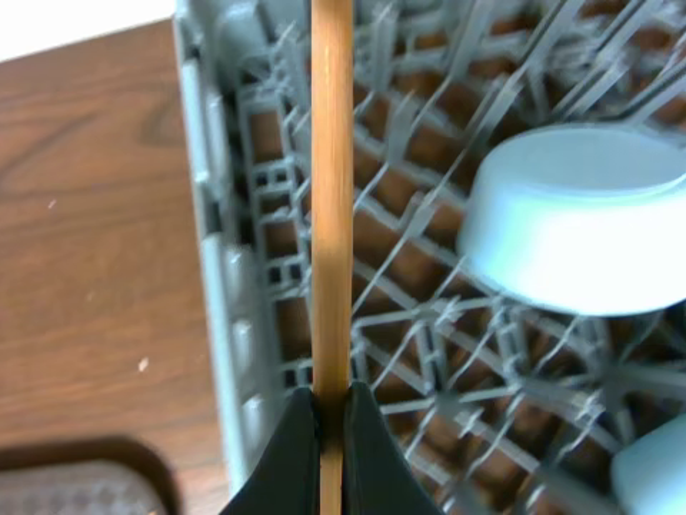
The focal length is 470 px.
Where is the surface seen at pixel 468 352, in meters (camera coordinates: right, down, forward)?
(0.078, 0.059, 0.295)

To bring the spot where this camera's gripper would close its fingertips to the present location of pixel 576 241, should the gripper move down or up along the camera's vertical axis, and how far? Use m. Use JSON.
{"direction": "up", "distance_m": 0.042}

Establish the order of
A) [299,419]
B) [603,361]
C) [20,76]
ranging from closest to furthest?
1. [299,419]
2. [603,361]
3. [20,76]

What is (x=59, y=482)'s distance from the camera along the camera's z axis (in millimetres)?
301

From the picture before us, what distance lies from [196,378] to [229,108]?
7.26 inches

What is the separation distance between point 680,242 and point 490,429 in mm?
148

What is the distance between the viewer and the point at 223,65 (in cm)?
30.3

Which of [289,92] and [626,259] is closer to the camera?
[626,259]

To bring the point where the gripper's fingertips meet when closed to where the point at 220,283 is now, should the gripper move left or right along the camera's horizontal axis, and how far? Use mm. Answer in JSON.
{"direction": "left", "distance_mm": 53}

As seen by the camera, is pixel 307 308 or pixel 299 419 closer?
pixel 299 419

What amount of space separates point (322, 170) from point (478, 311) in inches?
9.54

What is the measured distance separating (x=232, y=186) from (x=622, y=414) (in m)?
0.270

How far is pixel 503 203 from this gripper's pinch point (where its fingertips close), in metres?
0.166

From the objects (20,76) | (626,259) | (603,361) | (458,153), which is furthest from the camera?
(20,76)

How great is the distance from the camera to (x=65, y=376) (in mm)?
314

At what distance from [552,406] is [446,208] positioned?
0.461 ft

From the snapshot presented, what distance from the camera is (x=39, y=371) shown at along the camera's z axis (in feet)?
1.033

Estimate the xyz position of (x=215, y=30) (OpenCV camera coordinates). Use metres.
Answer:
(-0.080, -0.142, 0.284)

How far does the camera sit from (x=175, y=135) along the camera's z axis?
0.337 meters

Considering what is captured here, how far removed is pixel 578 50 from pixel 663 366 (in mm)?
212

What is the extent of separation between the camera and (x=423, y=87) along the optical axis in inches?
12.99

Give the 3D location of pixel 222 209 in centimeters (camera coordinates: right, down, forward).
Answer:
(-6.4, -2.5, 24.2)

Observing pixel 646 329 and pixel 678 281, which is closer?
pixel 678 281

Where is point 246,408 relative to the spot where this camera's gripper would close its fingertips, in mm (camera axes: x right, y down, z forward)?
(-41, 39, 129)

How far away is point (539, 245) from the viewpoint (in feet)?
0.716

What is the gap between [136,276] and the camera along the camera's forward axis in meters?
0.323

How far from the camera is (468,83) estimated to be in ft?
1.069
